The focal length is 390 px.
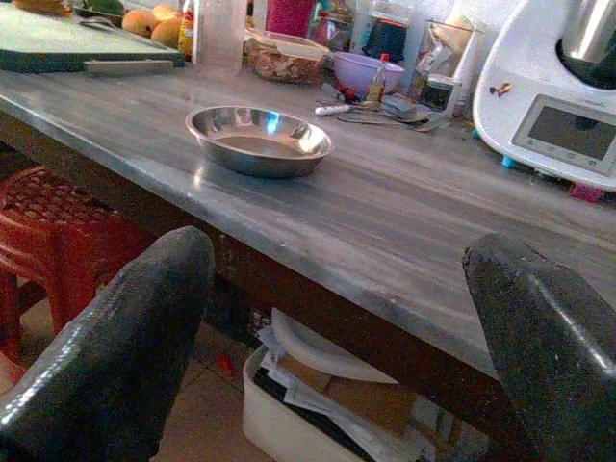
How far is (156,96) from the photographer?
0.480m

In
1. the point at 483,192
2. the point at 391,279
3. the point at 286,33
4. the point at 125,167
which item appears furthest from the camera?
the point at 286,33

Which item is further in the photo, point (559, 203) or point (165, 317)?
point (559, 203)

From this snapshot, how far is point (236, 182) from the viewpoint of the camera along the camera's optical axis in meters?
0.328

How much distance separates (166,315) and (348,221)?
250 mm

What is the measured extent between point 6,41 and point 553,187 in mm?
724

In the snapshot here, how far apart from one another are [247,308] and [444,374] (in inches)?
30.94

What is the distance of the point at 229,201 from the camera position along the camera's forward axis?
29.8cm

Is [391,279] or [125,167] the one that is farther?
[125,167]

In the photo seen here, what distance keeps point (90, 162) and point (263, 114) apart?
0.573ft

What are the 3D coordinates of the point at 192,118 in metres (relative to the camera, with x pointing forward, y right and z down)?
(0.353, -0.108, -0.096)

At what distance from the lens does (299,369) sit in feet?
2.334

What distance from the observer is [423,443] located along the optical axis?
0.642 m

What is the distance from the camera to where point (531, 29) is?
56.1 centimetres

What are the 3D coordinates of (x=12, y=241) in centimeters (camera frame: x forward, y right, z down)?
(59.3, -46.3, 2.7)

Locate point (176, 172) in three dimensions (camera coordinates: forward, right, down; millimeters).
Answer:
(322, -112, -43)

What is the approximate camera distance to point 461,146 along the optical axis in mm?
593

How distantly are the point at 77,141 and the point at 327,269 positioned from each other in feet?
0.842

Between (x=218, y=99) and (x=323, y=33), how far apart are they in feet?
1.423

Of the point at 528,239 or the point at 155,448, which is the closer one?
the point at 155,448

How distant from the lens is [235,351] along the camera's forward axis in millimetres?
1015

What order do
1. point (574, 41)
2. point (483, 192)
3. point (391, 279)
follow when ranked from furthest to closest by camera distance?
point (574, 41), point (483, 192), point (391, 279)

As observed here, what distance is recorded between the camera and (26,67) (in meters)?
0.453
